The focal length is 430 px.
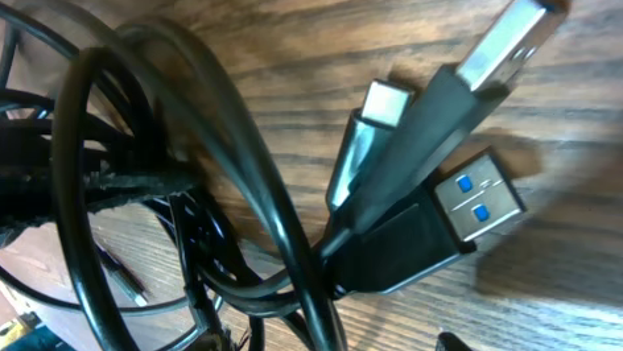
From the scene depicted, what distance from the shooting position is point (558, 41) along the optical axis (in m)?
0.061

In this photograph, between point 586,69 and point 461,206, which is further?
point 461,206

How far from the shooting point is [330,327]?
0.094 metres

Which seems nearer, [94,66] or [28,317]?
[94,66]

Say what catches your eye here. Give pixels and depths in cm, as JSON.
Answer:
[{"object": "small USB-C plug", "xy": [370, 126], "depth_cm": 8.2}, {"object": "flat metal plug", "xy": [508, 33], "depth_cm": 6.0}]

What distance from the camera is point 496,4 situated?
0.210ft

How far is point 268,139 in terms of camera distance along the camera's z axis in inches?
4.56

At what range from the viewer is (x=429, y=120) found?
0.071m

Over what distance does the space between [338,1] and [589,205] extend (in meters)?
0.058

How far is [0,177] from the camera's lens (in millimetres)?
101

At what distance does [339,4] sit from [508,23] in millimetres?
33

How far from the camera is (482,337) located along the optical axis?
0.103 meters

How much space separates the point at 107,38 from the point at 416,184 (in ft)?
0.280

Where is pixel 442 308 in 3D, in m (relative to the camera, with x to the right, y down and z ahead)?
(0.034, 0.034, 0.107)

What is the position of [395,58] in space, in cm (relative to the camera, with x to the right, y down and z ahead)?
(1.6, -2.2, 8.0)

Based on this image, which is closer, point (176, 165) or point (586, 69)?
point (586, 69)

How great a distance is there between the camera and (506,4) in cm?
6.3

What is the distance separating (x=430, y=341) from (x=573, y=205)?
6.2 cm
